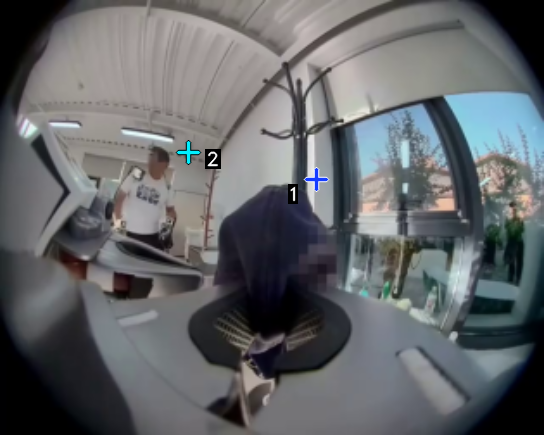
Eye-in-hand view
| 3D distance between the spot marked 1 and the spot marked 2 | 13.3ft |
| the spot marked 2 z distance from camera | 10.3ft |
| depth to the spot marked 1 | 2.1ft |
